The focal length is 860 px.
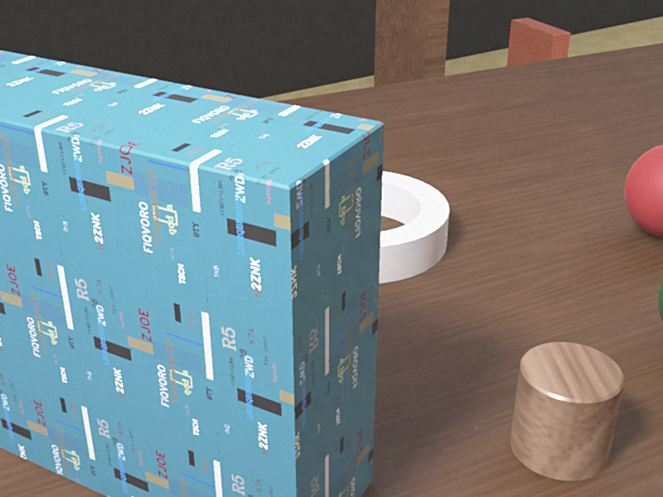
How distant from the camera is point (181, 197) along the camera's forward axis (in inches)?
10.07

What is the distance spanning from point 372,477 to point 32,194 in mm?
176

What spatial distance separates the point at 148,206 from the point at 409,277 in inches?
10.22

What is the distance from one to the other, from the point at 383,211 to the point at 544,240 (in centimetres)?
10.6

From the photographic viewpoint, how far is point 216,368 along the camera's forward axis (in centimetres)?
28.0

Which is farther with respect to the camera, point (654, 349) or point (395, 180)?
point (395, 180)

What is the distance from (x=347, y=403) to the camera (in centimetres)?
30.9

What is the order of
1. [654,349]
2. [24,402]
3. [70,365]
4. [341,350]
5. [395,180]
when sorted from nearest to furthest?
[341,350]
[70,365]
[24,402]
[654,349]
[395,180]

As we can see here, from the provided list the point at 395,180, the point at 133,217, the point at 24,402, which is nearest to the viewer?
the point at 133,217

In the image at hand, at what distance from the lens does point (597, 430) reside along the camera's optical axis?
0.343 meters

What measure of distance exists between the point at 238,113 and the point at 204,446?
11.6 centimetres

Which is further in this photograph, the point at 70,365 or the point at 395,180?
the point at 395,180

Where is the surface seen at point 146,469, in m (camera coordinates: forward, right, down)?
(0.324, -0.070, 0.083)

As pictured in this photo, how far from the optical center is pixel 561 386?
1.124 ft

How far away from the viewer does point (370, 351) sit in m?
0.318

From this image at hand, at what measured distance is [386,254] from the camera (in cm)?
48.7

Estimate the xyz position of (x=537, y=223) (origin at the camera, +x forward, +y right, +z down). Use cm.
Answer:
(56.4, 13.5, -1.7)

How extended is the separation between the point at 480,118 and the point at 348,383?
18.79 inches

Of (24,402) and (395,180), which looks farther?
(395,180)

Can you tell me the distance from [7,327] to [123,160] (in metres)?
0.108

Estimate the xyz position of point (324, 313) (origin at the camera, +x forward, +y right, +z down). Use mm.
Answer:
(274, -2, 21)

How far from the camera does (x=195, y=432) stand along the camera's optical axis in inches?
11.81

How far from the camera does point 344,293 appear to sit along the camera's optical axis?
0.931 ft
